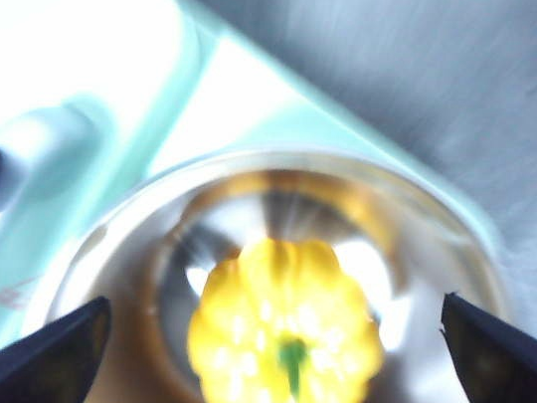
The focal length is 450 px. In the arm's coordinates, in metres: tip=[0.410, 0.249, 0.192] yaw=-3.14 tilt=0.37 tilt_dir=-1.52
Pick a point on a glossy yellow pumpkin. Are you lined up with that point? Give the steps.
Glossy yellow pumpkin: pixel (286, 338)
Spot straight below the gripper: (279, 278)
Error right in the image: about 0.004 m
Error up in the image: about -0.022 m
Image right, in the arm's axes = (cos(yaw), sin(yaw)) = (cos(-3.14), sin(-3.14)) = (-1.000, -0.002)
Image up, in the arm's axes = (-sin(yaw), cos(yaw)) = (0.002, -1.000)
Move = error right * image right + error up * image up = 0.004 * (-1.000, -0.002) + (-0.022) * (0.002, -1.000) = (-0.004, 0.022) m
Target = tip + move = (0.410, 0.249) + (-0.004, 0.022) = (0.406, 0.271) m
Length of the move = sqrt((-0.004)^2 + 0.022^2) = 0.022 m
Lined up (within 0.02 m)? 0.022 >= 0.02, so no
